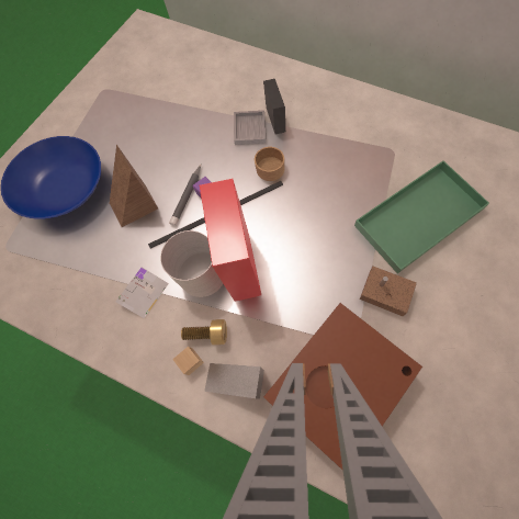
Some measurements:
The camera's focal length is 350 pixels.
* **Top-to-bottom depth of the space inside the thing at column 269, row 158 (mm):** 26
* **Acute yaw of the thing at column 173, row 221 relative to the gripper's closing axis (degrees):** 74
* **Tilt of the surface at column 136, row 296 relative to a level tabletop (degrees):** 22
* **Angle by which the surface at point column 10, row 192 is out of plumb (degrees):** 36
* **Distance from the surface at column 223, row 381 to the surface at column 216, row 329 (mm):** 74
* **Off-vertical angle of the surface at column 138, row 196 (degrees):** 0
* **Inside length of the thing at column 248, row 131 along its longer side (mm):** 63
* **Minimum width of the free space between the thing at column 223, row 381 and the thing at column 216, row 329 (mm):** 27
